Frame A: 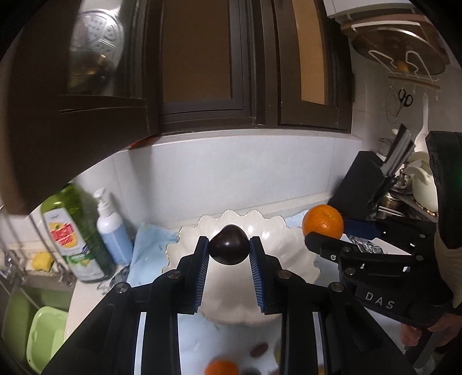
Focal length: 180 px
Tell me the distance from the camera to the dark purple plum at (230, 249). It's roughly 4.4 in from the lens.
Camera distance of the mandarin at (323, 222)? 5.7 in, roughly.
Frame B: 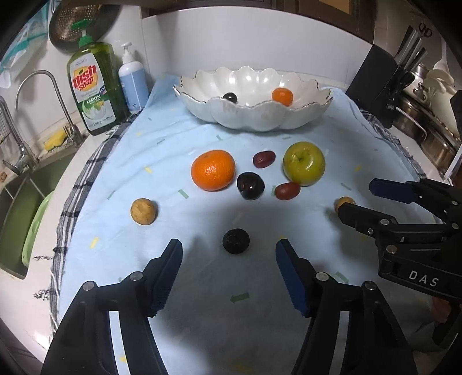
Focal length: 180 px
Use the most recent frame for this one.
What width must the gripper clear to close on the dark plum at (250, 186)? About 1.0 in, judging by the image.
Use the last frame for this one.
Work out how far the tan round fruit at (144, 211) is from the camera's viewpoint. Somewhere near 6.0 in.
